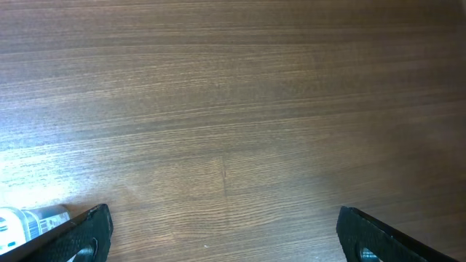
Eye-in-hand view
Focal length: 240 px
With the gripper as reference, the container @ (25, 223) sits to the left.
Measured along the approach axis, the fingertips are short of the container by 9.8 centimeters.
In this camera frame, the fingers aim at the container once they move down.
